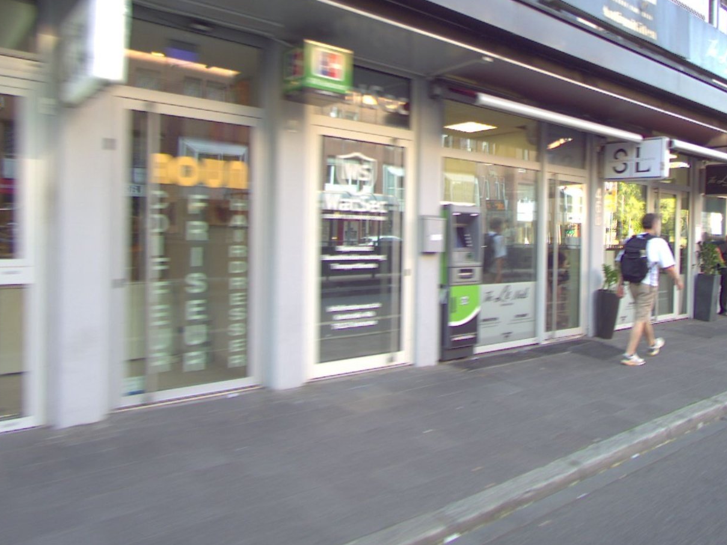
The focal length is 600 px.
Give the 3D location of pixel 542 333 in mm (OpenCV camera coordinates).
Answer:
(2354, 770, 7700)

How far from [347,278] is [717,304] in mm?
8379

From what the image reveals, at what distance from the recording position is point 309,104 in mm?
5374

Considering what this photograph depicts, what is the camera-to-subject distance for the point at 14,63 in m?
4.10

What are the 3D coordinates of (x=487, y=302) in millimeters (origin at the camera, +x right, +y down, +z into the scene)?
(1493, 346, 7026)

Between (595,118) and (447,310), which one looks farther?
(595,118)

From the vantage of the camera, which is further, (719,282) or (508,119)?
(719,282)

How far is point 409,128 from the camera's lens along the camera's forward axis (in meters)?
6.17

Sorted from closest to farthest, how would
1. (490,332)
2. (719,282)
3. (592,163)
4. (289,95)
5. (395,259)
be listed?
(289,95)
(395,259)
(490,332)
(592,163)
(719,282)

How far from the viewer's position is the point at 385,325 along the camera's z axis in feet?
20.9

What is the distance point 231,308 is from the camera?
20.4 feet

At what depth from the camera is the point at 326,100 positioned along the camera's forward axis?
558 cm

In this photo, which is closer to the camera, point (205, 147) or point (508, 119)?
point (205, 147)

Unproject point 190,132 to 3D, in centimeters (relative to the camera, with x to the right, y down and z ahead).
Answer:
(-183, -144, 647)

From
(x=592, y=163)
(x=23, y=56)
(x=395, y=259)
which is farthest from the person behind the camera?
(x=592, y=163)

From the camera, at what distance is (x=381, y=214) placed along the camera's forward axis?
5.99m

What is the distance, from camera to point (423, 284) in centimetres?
632

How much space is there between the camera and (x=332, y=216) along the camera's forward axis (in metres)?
5.79

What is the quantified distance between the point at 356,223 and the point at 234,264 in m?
1.20

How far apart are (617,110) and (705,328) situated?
3712 millimetres

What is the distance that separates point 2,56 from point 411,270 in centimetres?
385

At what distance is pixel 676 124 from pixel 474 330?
485 centimetres

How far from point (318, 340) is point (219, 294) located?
7.34ft
